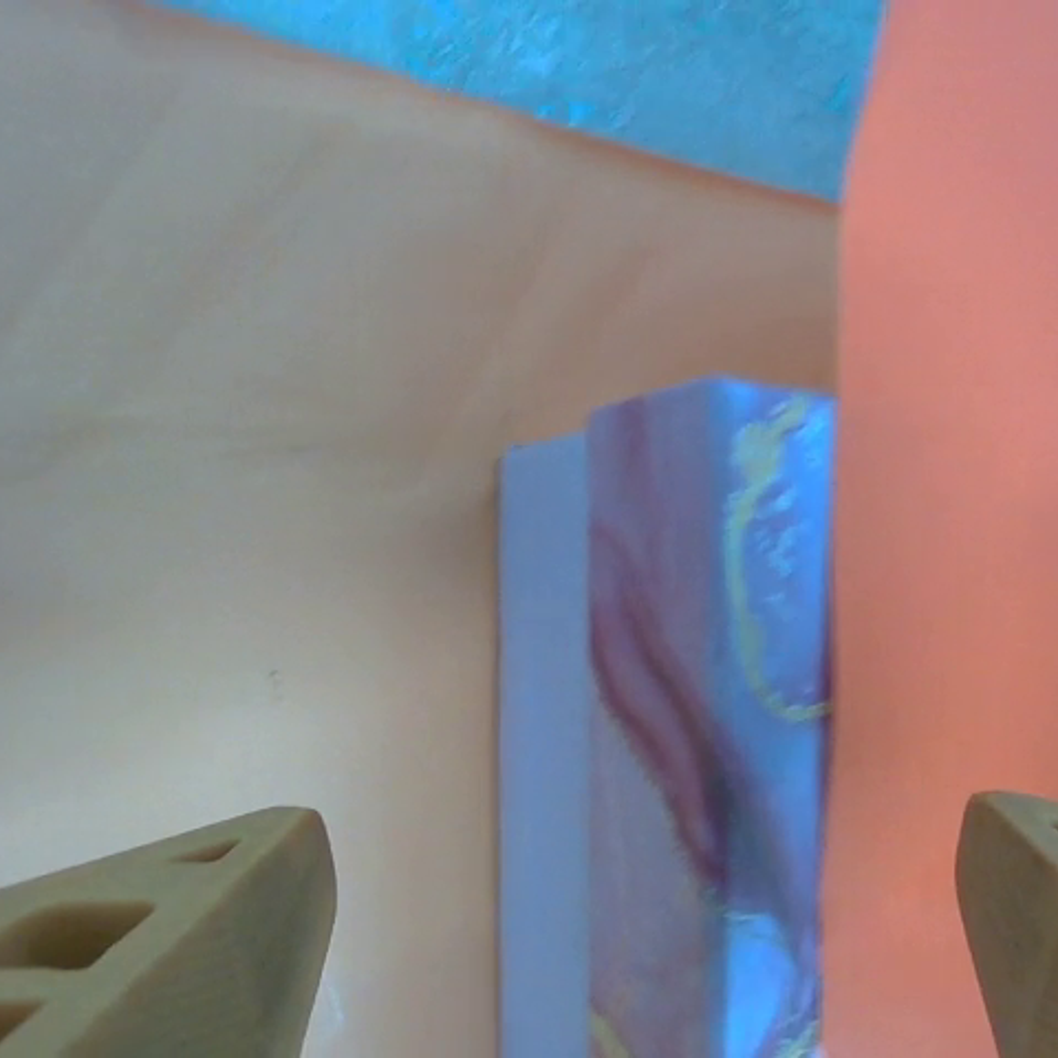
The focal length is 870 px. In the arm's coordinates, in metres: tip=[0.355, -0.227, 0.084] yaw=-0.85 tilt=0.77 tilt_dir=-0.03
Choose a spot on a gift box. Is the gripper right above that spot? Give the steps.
Gift box: pixel (695, 728)
Spot straight below the gripper: (427, 751)
Error right in the picture ≈ 0.011 m
Error up in the picture ≈ 0.011 m
Picture right, in the arm's axes = (cos(yaw), sin(yaw)) = (cos(-0.85), sin(-0.85)) = (0.660, -0.751)
Picture up, in the arm's axes = (-sin(yaw), cos(yaw)) = (0.751, 0.660)
Move = error right × picture right + error up × picture up = 0.011 × (0.660, -0.751) + 0.011 × (0.751, 0.660) = (0.016, -0.001) m
New position = tip + move = (0.355, -0.227) + (0.016, -0.001) = (0.371, -0.228) m
Length of the move = √(0.016² + (-0.001)²) = 0.016 m
Lined up (within 0.02 m)? 0.016 < 0.02, so yes
